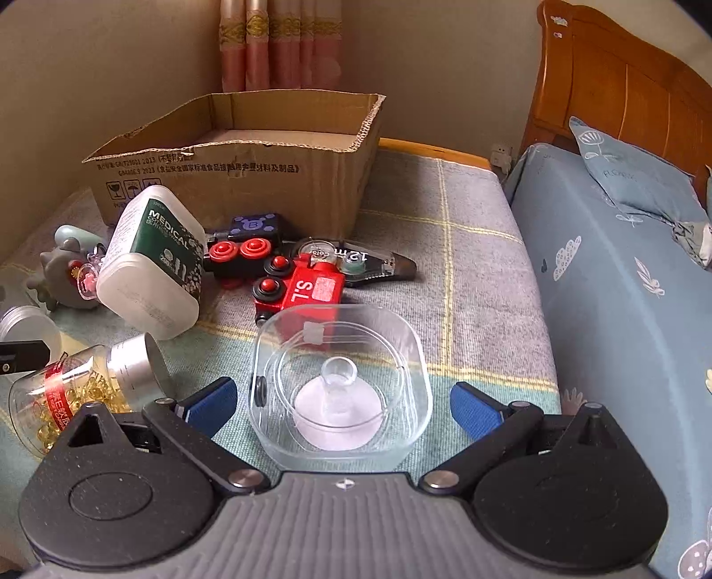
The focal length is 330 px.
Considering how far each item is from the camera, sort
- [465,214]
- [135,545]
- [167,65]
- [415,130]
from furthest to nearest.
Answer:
1. [415,130]
2. [167,65]
3. [465,214]
4. [135,545]

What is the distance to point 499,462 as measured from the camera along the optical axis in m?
0.063

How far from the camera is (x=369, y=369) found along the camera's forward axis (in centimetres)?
16.4

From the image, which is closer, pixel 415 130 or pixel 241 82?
pixel 241 82

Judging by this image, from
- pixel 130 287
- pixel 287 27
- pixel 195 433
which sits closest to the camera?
pixel 195 433

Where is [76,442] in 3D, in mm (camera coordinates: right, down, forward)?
(-72, 36, 61)

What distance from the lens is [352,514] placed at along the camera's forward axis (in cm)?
4.8

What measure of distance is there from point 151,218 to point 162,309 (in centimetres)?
5.3

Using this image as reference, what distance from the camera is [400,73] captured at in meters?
1.035

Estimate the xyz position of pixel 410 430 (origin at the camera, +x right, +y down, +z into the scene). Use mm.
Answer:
(28, 55, 138)

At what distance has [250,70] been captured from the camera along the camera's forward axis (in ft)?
1.830

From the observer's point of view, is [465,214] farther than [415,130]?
No

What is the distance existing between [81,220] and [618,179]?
3.928 feet

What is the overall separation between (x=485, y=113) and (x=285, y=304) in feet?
4.337

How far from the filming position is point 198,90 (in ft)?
1.845

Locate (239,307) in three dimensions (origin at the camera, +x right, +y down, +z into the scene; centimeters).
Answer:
(-6.9, 0.1, 20.6)

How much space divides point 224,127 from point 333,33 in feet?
2.281

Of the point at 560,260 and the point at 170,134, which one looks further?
the point at 560,260

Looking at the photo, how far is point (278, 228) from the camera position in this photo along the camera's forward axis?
22.0 centimetres

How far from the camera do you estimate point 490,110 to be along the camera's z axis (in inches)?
41.65

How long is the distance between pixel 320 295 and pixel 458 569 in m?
0.150

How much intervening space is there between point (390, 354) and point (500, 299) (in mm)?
108

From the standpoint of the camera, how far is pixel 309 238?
238 millimetres
